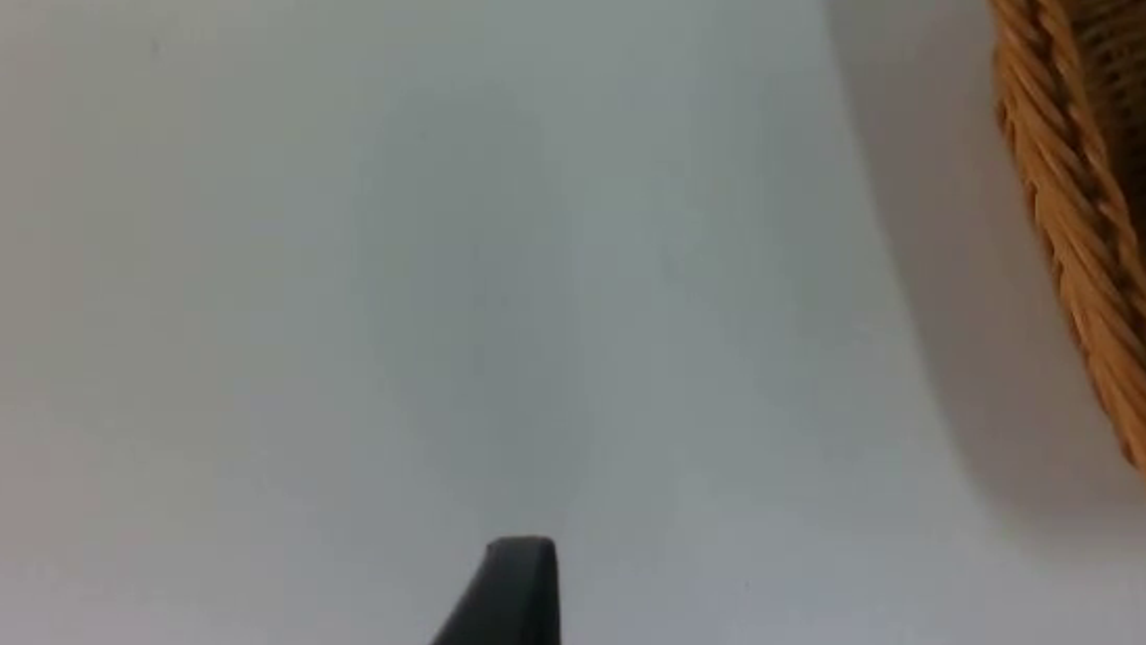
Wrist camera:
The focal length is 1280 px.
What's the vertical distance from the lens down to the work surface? 33.5 centimetres.
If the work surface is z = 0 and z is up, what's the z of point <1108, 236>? 6.3 centimetres.
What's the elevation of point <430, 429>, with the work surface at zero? 0.0 centimetres.
